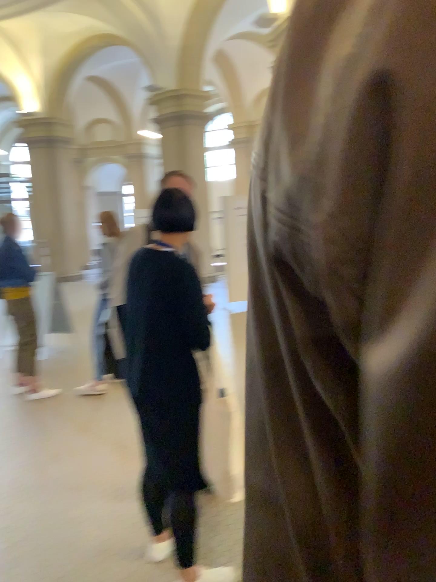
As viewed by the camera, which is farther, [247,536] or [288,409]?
[247,536]

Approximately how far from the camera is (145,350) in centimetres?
184

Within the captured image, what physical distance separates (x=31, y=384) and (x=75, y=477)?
175cm

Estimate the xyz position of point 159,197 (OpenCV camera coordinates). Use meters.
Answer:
(-0.23, -0.36, 1.90)

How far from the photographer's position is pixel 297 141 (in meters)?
0.19

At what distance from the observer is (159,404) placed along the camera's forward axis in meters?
1.86

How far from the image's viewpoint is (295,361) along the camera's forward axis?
0.21 metres

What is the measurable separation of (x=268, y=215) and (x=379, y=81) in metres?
0.06

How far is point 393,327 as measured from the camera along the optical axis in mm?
180

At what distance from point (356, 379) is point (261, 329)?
0.09 m

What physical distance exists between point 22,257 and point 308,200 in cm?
450

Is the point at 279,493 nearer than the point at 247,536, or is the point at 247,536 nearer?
the point at 279,493

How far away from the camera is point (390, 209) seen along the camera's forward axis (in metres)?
0.17

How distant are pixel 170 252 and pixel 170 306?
214 millimetres

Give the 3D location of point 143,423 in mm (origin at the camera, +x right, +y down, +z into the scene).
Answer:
(-303, 534, 1938)

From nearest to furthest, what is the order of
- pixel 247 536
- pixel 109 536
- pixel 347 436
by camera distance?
pixel 347 436, pixel 247 536, pixel 109 536

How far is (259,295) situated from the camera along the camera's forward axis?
9.5 inches

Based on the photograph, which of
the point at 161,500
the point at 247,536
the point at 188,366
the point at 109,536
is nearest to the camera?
the point at 247,536

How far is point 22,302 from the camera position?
4.34m

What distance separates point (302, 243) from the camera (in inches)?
7.5

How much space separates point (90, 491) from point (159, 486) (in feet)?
3.16

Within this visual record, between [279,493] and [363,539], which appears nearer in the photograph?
[363,539]

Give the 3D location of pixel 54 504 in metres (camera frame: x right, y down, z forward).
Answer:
(-0.89, 1.17, 2.63)
